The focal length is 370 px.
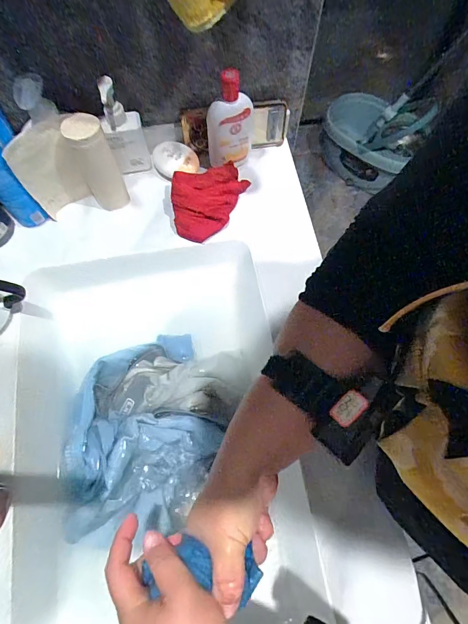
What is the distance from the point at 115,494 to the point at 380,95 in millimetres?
1564

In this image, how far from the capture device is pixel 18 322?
515 millimetres

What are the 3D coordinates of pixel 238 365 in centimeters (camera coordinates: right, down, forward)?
(0.7, 8.3, 57.0)

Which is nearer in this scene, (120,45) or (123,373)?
(120,45)

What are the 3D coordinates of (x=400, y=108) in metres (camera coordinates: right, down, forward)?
(0.646, -0.788, 1.432)

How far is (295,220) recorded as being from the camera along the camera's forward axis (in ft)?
1.904

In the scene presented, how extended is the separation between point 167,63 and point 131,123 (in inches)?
3.64

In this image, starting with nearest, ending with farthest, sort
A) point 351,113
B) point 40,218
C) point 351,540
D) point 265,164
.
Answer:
1. point 351,540
2. point 40,218
3. point 265,164
4. point 351,113

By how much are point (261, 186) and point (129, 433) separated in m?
0.431

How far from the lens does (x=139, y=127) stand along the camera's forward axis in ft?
1.758

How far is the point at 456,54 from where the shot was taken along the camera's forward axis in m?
1.290

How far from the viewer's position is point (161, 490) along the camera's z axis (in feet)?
1.687

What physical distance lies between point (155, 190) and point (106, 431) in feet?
1.249

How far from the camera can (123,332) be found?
619 mm

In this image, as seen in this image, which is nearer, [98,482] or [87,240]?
[98,482]

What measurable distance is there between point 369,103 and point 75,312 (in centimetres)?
138.7

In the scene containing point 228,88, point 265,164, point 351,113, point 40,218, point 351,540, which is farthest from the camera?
point 351,113

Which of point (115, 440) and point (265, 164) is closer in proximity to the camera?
point (115, 440)

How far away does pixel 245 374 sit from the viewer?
22.19 inches

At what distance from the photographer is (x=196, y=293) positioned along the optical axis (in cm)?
60.9

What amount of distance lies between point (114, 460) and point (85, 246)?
0.317 m

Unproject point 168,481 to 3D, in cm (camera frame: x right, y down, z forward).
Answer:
(-9.2, 23.9, 52.0)

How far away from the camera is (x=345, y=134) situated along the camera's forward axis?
146.8 cm
